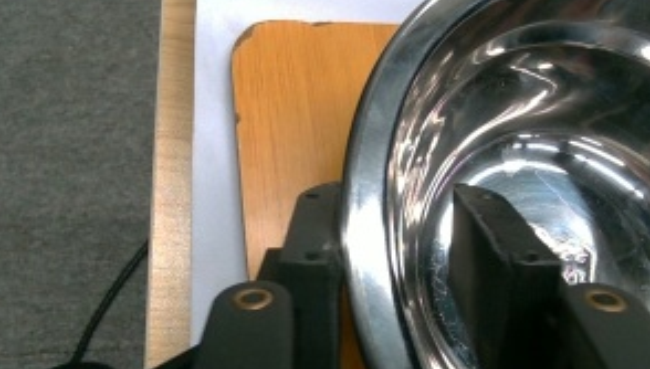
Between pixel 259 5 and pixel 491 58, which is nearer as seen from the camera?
pixel 491 58

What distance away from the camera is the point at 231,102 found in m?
0.137

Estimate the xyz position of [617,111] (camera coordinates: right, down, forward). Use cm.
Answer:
(7.9, -2.0, 12.4)

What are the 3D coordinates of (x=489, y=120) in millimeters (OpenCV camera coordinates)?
(43, -17, 122)

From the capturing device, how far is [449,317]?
0.340ft

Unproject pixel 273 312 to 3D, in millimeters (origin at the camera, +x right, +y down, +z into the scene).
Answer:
(-7, 18, 66)

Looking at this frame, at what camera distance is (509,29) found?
10.1 centimetres

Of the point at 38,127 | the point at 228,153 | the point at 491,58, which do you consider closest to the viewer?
the point at 491,58

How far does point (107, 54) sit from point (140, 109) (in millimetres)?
128

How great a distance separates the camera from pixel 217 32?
0.145m

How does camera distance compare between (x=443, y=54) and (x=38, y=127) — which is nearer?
(x=443, y=54)

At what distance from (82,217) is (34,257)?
0.297 feet

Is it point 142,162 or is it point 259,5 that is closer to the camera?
point 259,5

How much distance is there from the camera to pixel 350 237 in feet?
0.242

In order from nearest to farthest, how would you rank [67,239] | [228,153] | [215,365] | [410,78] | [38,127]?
1. [215,365]
2. [410,78]
3. [228,153]
4. [67,239]
5. [38,127]

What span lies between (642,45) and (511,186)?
4.6 centimetres

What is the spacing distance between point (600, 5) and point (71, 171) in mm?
869

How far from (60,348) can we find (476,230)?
0.810 metres

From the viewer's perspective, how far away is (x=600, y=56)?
0.114m

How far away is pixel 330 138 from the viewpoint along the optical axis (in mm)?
134

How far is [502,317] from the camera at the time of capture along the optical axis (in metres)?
0.074

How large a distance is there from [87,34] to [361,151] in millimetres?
981

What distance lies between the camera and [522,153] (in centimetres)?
13.1
